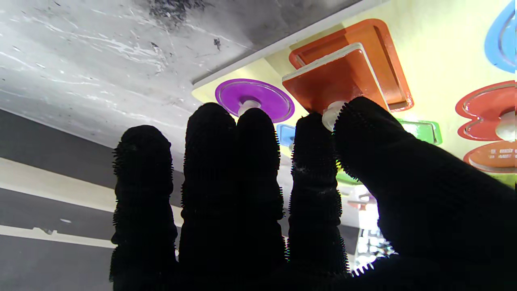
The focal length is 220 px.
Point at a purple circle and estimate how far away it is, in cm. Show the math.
Pixel: (237, 90)
Edge pixels: (215, 92), (294, 106)
Size in pixels = √((294 - 215)² + (106 - 92)²) = 80 px
True size ≈ 4.8 cm
Depth = focal length × true size / size in pixels = 220 × 4.8 / 80 = 13.2 cm
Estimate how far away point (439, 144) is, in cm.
14.6
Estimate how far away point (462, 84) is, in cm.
9.5
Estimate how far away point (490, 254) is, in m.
0.044
